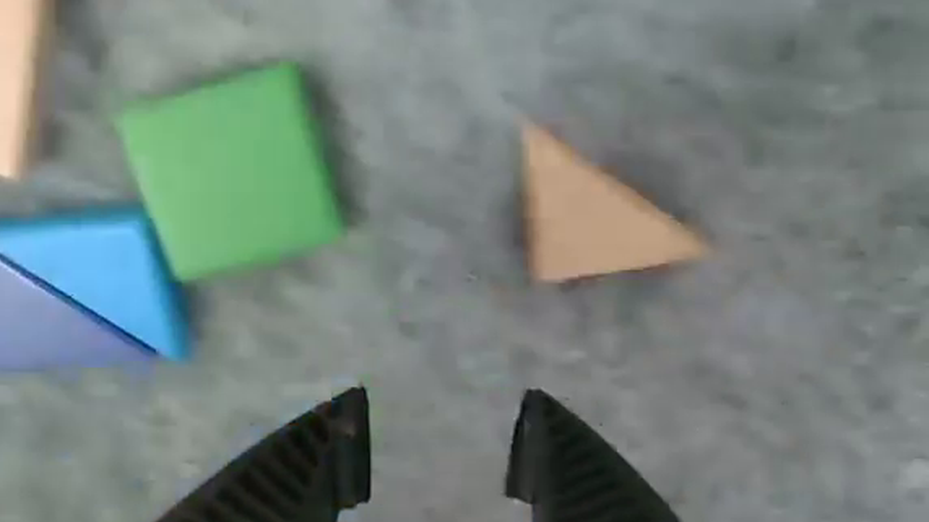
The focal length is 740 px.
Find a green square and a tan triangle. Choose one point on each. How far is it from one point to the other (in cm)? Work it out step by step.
Green square: pixel (226, 153), depth ≈ 13.8 cm
Tan triangle: pixel (591, 223), depth ≈ 14.3 cm
Difference in the image plane ≈ 7.1 cm
Depth difference = 14.3 - 13.8 = 0.5 cm
Total distance = √(difference in the image plane² + depth difference²) = √(7.1² + 0.5²) = 7.1 cm
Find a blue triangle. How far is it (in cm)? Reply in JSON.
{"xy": [101, 256], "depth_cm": 15.0}
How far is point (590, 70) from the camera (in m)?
0.139
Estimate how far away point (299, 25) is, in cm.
13.7
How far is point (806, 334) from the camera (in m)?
0.161
